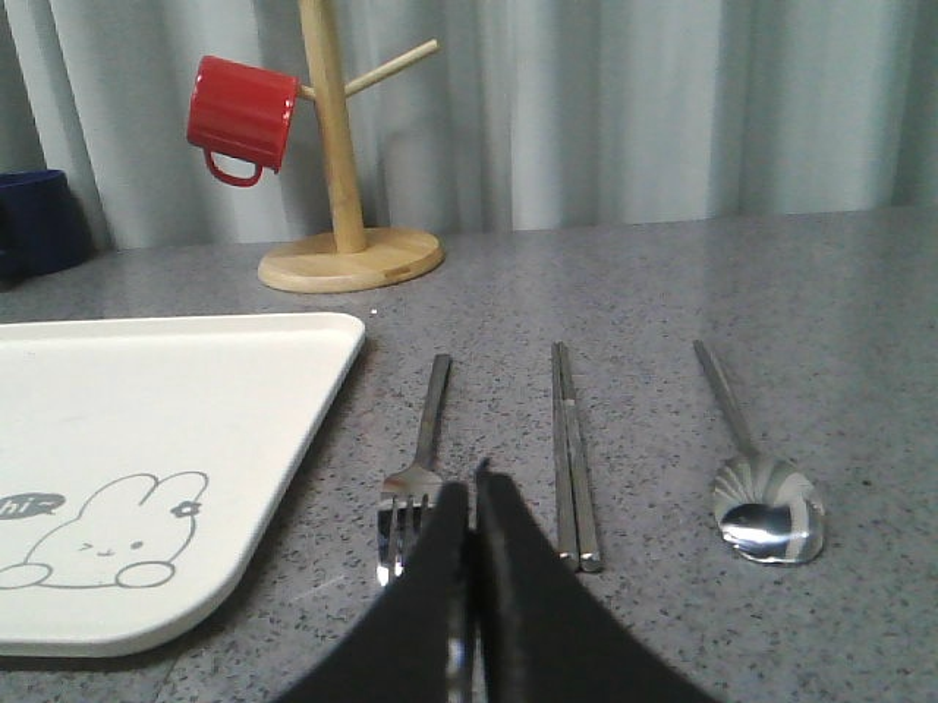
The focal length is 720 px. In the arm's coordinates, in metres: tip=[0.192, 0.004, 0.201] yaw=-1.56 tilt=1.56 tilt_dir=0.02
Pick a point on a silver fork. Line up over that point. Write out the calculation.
Silver fork: at (418, 462)
Spot straight below the gripper: below the picture
Offset right in the picture ~ -0.032 m
Offset up in the picture ~ 0.170 m
Picture right, in the arm's axes = (cos(yaw), sin(yaw)) = (cos(-1.56), sin(-1.56)) = (0.011, -1.000)
Picture up, in the arm's axes = (-sin(yaw), cos(yaw)) = (1.000, 0.011)
Move = offset right * picture right + offset up * picture up = -0.032 * (0.011, -1.000) + 0.170 * (1.000, 0.011) = (0.170, 0.034) m
New position = tip + move = (0.192, 0.004) + (0.170, 0.034) = (0.362, 0.038) m
Length of the move = sqrt(0.170**2 + 0.034**2) = 0.173 m
Lined up before moving (within 0.02 m)? 0.173 >= 0.02, so no
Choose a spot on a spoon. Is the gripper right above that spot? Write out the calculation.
Spoon: at (755, 478)
Spot straight below the gripper: below the picture
Offset right in the picture ~ 0.097 m
Offset up in the picture ~ 0.138 m
Picture right, in the arm's axes = (cos(yaw), sin(yaw)) = (cos(-1.56), sin(-1.56)) = (0.011, -1.000)
Picture up, in the arm's axes = (-sin(yaw), cos(yaw)) = (1.000, 0.011)
Move = offset right * picture right + offset up * picture up = 0.097 * (0.011, -1.000) + 0.138 * (1.000, 0.011) = (0.139, -0.095) m
New position = tip + move = (0.192, 0.004) + (0.139, -0.095) = (0.331, -0.091) m
Length of the move = sqrt(0.139**2 + (-0.095)**2) = 0.168 m
Lined up (within 0.02 m)? 0.168 >= 0.02, so no
